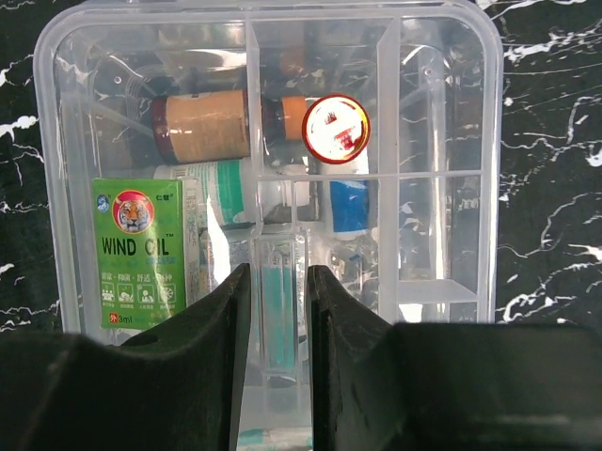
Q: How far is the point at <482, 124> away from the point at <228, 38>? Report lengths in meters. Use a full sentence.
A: The estimated distance from the point at <228, 38> to the point at <482, 124> is 0.104 m.
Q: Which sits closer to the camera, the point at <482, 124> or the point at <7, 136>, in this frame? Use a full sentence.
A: Of the two, the point at <482, 124> and the point at <7, 136>, the one nearest the camera is the point at <482, 124>.
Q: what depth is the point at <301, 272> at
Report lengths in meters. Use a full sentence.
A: Looking through the camera, the point at <301, 272> is about 0.150 m away.
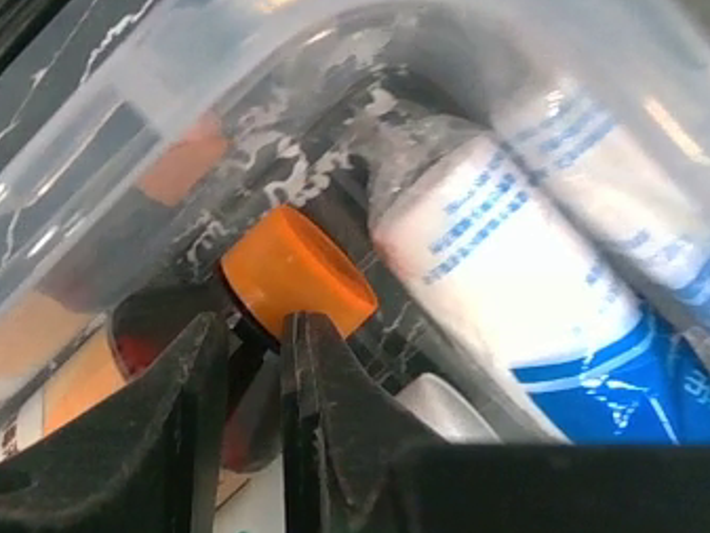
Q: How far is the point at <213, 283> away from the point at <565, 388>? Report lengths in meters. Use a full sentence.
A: The estimated distance from the point at <565, 388> to the point at <213, 283> is 0.071 m.
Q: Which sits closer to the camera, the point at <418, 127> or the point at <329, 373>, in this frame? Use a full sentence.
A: Of the two, the point at <418, 127> and the point at <329, 373>, the one nearest the camera is the point at <329, 373>.
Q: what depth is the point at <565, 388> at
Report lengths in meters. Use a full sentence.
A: Looking through the camera, the point at <565, 388> is about 0.158 m away.
